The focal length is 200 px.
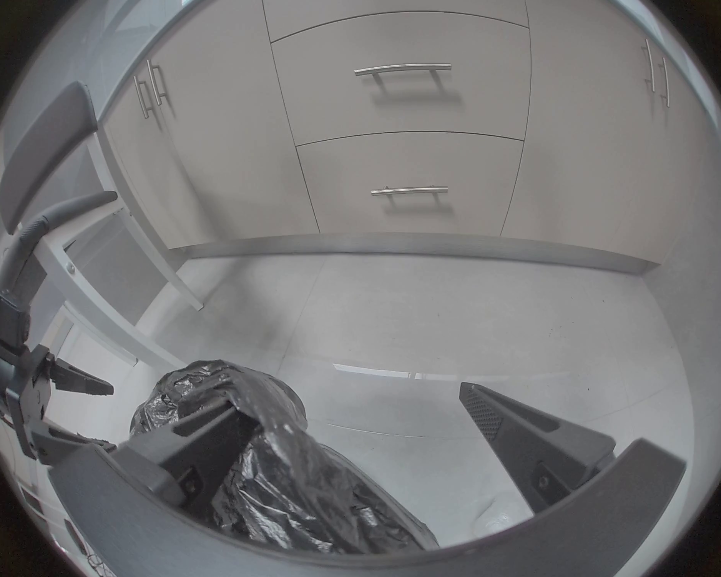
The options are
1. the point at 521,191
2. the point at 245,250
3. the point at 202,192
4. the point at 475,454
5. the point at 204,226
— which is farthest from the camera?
the point at 245,250

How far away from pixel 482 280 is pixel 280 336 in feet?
1.726

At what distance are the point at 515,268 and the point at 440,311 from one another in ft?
0.952

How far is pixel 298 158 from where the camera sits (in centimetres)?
37.3

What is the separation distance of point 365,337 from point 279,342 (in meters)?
0.200

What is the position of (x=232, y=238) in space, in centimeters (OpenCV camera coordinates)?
(-42.8, -16.7, 58.3)

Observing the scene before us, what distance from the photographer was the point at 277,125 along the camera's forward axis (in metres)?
0.317

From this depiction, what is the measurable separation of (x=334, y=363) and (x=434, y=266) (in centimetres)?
36.2

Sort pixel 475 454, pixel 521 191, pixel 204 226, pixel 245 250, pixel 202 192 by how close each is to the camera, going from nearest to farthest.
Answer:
pixel 475 454 → pixel 521 191 → pixel 202 192 → pixel 204 226 → pixel 245 250

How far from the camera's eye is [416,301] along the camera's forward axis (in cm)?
46.1

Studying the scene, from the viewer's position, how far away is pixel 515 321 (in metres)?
0.378

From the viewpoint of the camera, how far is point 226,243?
688 mm

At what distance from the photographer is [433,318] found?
42.1 cm

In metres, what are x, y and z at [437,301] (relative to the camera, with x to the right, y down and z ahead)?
(0.182, 0.031, 0.450)

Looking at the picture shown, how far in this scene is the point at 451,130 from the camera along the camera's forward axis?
278 mm

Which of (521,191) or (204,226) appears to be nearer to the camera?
(521,191)

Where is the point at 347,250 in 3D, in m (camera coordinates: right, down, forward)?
(-0.040, -0.118, 0.617)

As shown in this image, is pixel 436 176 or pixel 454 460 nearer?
pixel 454 460

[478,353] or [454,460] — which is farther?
[478,353]

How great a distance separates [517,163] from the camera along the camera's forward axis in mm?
282

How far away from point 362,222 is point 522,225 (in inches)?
15.14

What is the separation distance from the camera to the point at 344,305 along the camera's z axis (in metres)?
0.483

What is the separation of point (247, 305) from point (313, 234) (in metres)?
0.287
